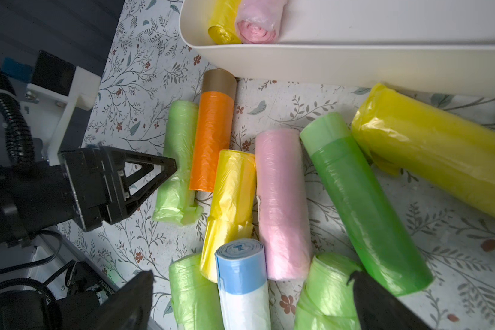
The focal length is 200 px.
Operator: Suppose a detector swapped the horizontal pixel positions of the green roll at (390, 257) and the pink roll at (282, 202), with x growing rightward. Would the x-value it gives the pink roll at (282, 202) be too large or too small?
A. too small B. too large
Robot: B
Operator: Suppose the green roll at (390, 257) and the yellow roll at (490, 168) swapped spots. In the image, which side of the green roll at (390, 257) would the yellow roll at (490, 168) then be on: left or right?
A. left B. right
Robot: A
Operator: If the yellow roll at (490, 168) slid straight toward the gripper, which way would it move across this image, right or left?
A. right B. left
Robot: B
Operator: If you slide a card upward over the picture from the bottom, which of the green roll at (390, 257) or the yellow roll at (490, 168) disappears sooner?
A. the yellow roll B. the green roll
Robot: B
